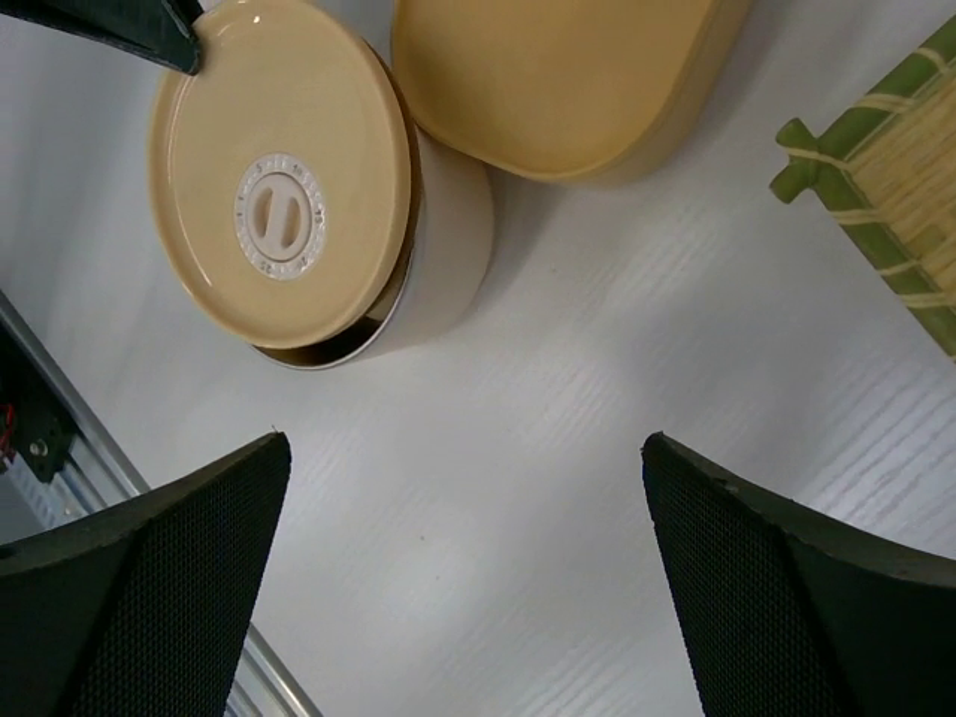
[request] Is the lid located at <280, 171> positioned to the left or right of the gripper in this frame?
Options: left | right
[reply] left
[request] How far past the fingertips, in the pointing direction, is the lid located at <280, 171>?
Options: 47 mm | 449 mm | 100 mm | 212 mm
[reply] 100 mm
[request] Before grasping the oval tan container located at <556, 90>, should you move the gripper right?
Options: No | Yes
[reply] Yes
[request] The oval tan container located at <556, 90> — how far ahead of the fingertips along the approach axis?
Options: 99 mm | 200 mm
[reply] 99 mm
